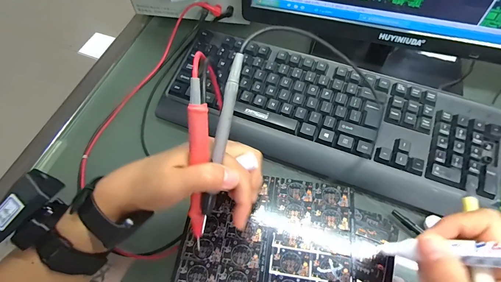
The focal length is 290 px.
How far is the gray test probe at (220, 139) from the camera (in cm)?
23.3
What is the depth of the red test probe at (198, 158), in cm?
23.2
